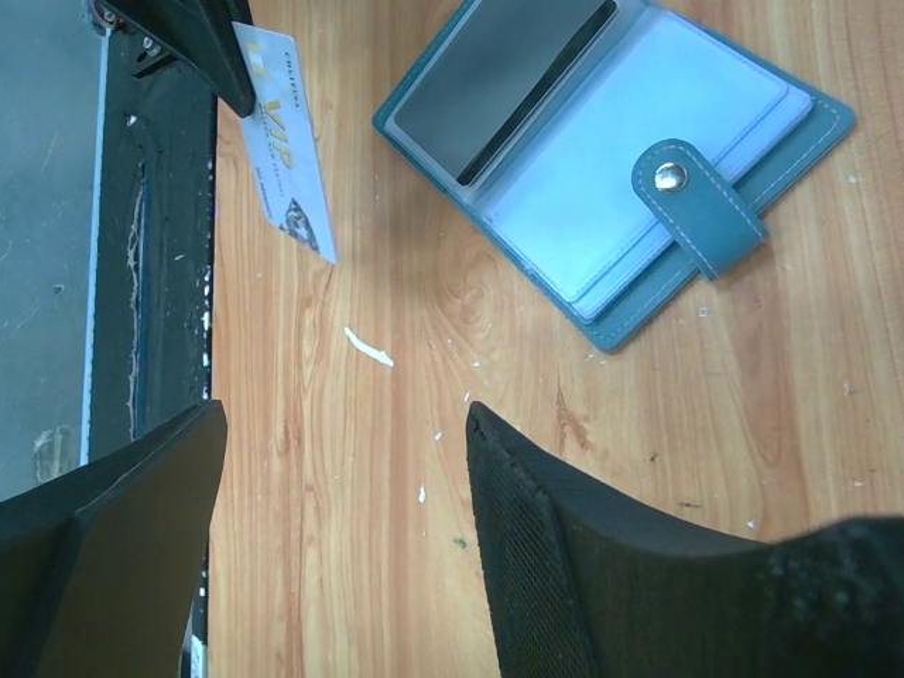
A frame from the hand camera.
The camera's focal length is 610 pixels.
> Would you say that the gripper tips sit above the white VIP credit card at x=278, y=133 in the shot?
nope
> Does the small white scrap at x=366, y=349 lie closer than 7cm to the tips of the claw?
nope
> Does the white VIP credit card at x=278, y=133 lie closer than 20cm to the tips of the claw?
yep
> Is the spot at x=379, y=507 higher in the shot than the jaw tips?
nope
